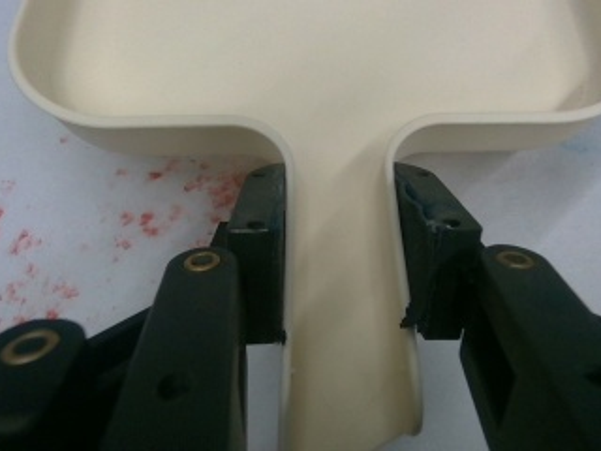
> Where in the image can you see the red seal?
Not in frame.
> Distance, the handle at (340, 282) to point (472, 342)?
Approximately 0.035m.
